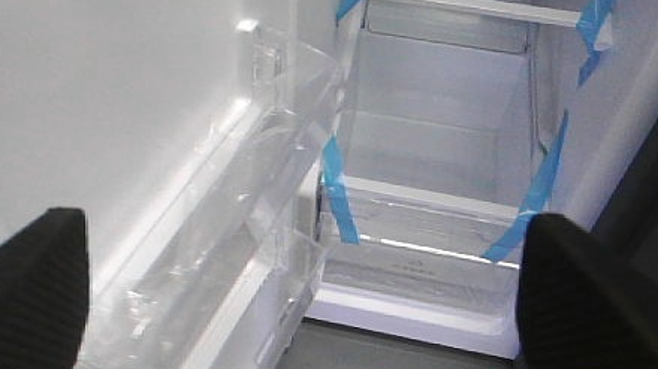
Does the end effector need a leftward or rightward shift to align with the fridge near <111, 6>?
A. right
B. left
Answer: B
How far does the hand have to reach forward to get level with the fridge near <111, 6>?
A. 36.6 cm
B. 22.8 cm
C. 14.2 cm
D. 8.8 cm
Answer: B
